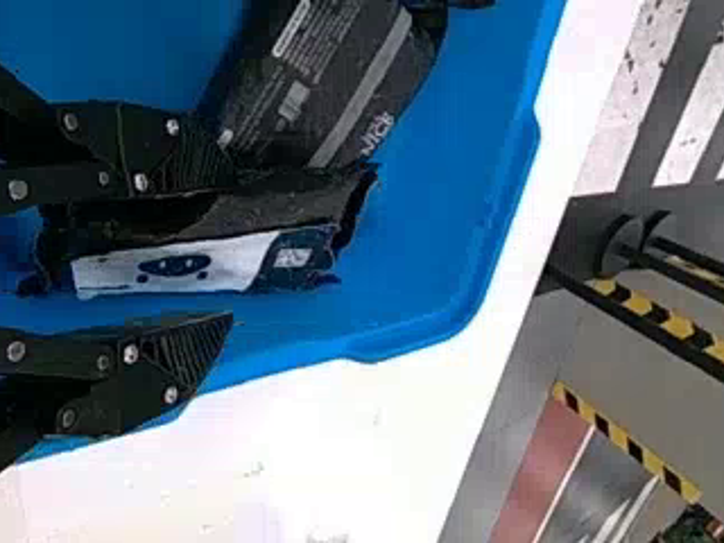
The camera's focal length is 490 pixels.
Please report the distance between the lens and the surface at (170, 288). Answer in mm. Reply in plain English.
The surface at (170, 288) is at a depth of 207 millimetres.
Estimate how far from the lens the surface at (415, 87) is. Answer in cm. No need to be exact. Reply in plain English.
The surface at (415, 87) lies at roughly 23 centimetres from the camera.
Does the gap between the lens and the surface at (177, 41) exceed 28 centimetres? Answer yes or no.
No.
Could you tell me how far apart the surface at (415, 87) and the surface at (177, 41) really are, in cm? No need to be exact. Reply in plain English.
A string stretched from the surface at (415, 87) to the surface at (177, 41) would measure 10 centimetres.
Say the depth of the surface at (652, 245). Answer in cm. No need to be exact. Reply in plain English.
The surface at (652, 245) has a depth from the camera of 241 centimetres.
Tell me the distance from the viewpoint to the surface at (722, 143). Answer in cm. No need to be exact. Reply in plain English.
In camera coordinates, the surface at (722, 143) has a depth of 242 centimetres.
